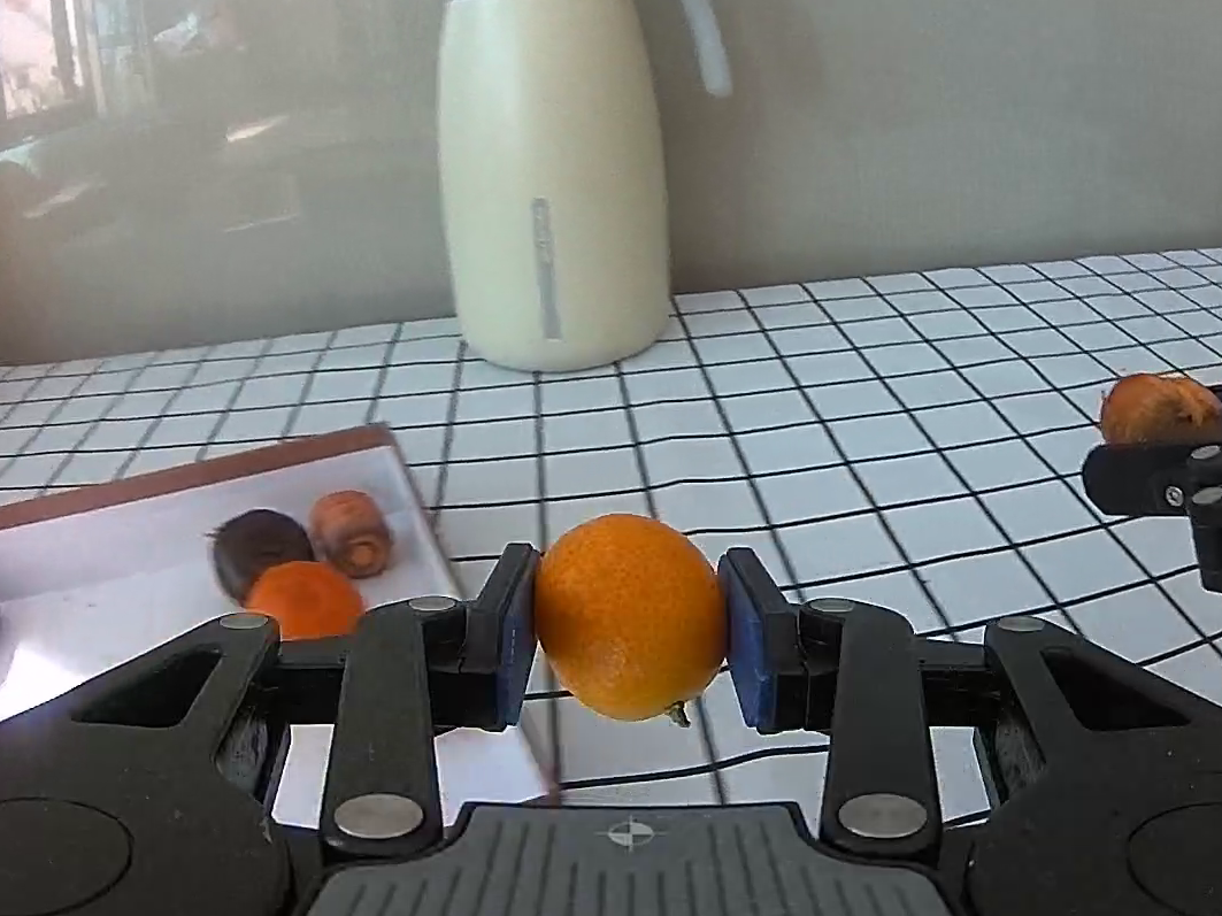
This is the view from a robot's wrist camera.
* **the round smooth orange at pixel (629, 598) span across:** 29 millimetres
* **the round smooth orange at pixel (629, 598) range from camera:** 128 millimetres
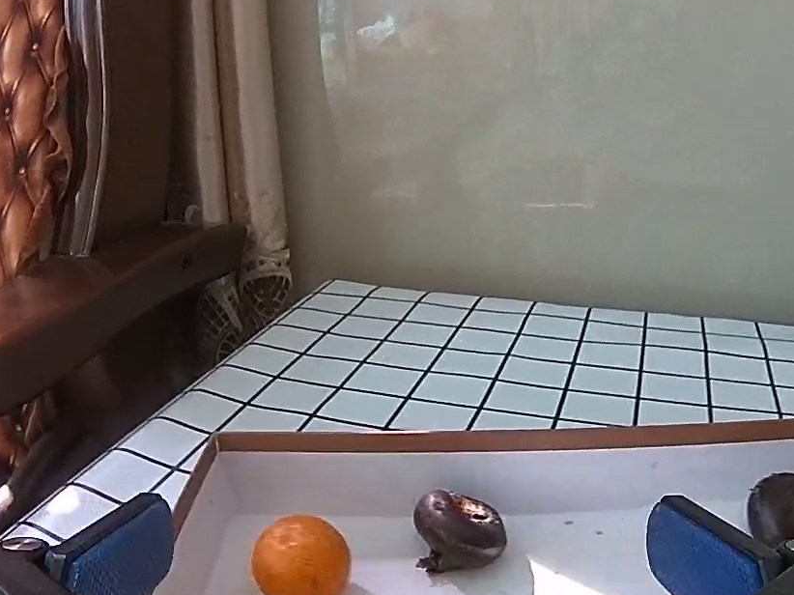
* **the dark fruit at pixel (464, 529) span across:** 36 millimetres
* **the orange at pixel (297, 555) range from camera:** 267 millimetres
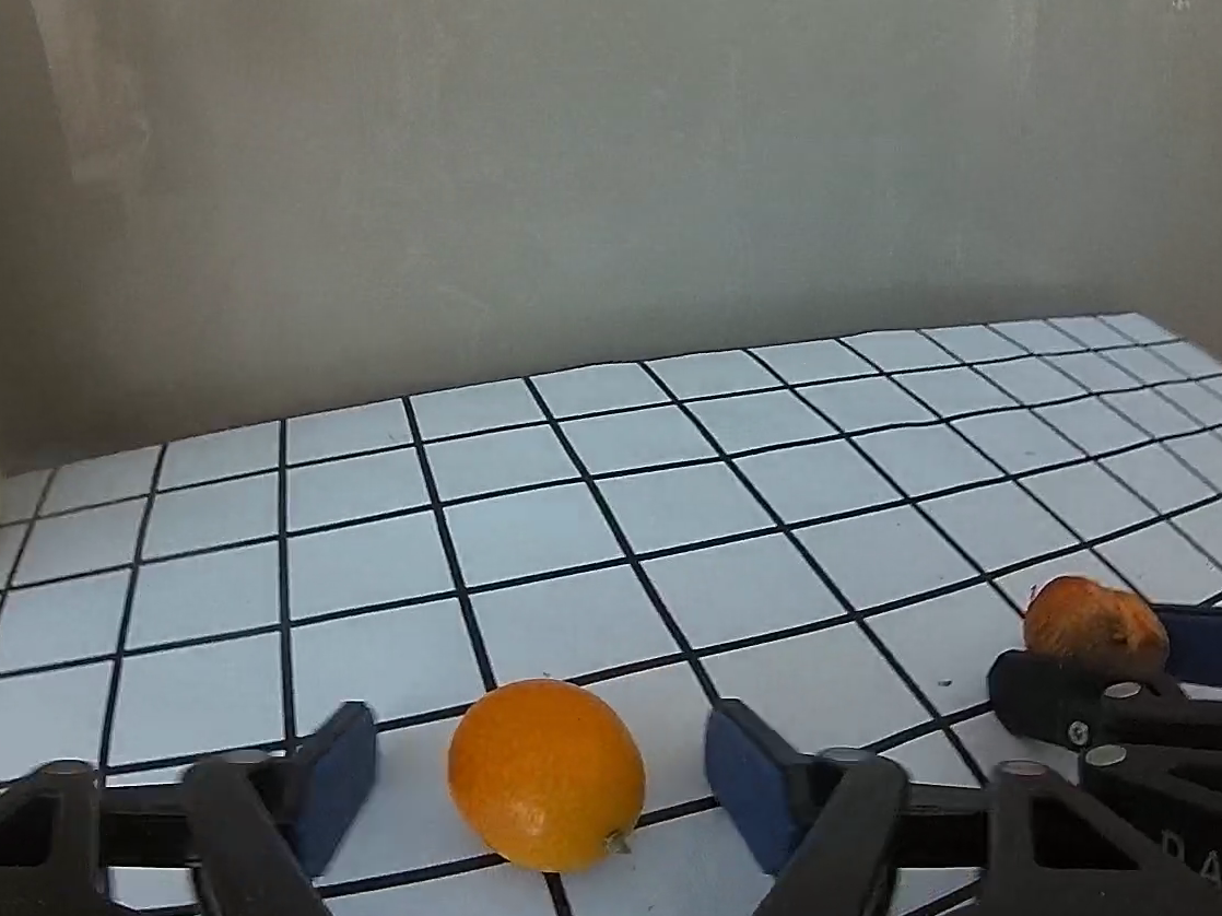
* **the round smooth orange at pixel (545, 772) range from camera:** 131 millimetres
